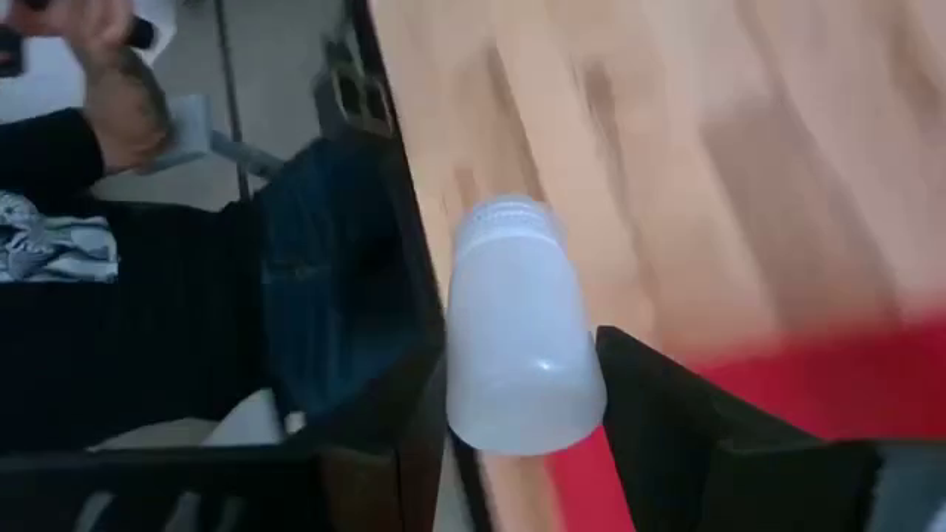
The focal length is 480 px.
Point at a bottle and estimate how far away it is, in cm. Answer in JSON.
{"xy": [526, 398], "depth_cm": 9.2}
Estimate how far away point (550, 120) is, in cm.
29.3
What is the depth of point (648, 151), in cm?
25.7
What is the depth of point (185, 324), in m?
0.512
